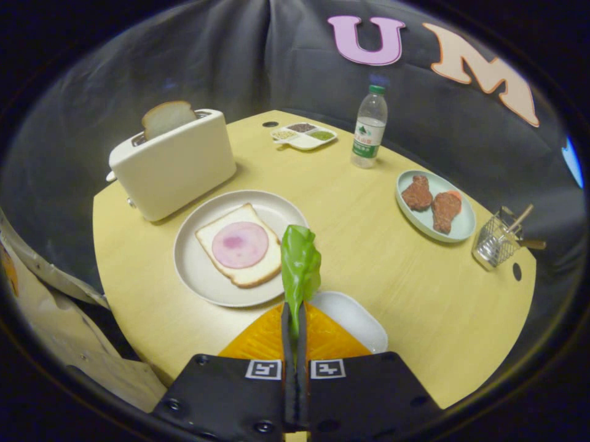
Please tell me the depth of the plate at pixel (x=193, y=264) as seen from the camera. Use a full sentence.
Seen from the camera, the plate at pixel (x=193, y=264) lies at a depth of 26 cm.
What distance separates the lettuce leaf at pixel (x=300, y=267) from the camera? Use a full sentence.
Seen from the camera, the lettuce leaf at pixel (x=300, y=267) lies at a depth of 14 cm.
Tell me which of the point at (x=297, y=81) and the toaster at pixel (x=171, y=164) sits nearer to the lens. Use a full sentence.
For the point at (x=297, y=81) versus the toaster at pixel (x=171, y=164), closer to the camera is the toaster at pixel (x=171, y=164).
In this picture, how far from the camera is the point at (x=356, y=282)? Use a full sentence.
The point at (x=356, y=282) has a depth from the camera of 27 cm.
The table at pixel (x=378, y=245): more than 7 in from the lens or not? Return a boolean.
True
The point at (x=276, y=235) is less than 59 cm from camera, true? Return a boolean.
True
